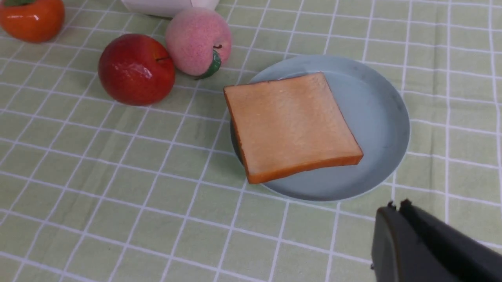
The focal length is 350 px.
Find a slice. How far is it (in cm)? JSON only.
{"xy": [295, 137], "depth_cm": 34.4}
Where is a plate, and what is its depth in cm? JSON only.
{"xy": [368, 99], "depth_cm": 40.1}
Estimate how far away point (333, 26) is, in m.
0.477
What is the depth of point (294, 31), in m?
0.481
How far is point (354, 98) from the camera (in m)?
0.405
